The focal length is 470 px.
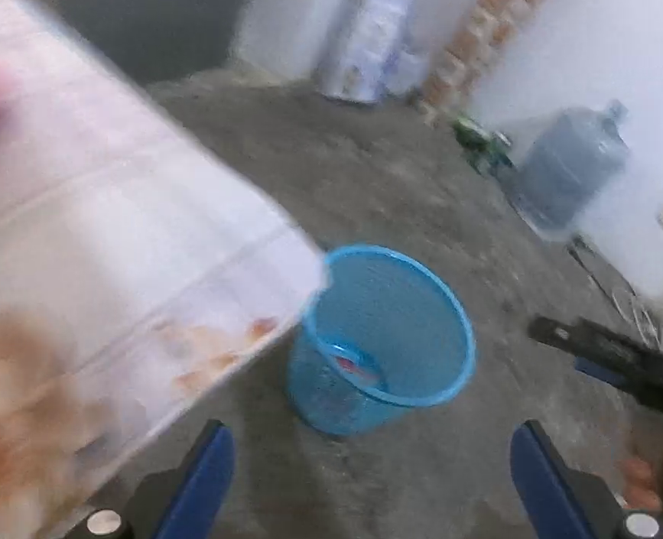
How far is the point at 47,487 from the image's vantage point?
130 millimetres

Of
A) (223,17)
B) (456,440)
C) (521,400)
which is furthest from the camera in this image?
(223,17)

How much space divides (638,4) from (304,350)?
1.34 meters

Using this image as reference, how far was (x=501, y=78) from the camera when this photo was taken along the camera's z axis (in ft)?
4.58

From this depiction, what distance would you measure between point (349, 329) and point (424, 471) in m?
0.26

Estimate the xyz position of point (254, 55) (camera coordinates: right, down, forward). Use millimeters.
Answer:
(-237, -642, 1300)

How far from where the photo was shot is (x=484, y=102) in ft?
4.82

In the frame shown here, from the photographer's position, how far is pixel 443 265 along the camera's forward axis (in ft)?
3.43

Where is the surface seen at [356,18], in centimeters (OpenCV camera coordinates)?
(5.8, -69.1, 116.6)

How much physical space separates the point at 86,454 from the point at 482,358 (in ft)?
2.85

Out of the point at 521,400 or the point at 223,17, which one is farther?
the point at 223,17

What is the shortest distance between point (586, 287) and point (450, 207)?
1.648 feet

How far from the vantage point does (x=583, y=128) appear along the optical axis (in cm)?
115.5

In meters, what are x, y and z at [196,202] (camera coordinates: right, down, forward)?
(-0.071, -0.036, 0.241)

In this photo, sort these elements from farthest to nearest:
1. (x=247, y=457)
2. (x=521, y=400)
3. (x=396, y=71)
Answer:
(x=396, y=71), (x=521, y=400), (x=247, y=457)

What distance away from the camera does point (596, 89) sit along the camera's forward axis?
1.21m

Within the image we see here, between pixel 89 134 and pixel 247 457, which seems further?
pixel 247 457

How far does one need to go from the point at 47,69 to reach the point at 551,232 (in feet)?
4.59

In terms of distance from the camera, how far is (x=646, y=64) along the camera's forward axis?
3.506 feet

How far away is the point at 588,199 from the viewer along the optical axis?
4.176 ft

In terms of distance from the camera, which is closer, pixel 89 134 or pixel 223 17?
pixel 89 134

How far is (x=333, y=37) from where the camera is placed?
4.163 feet

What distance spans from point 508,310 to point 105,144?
980 mm
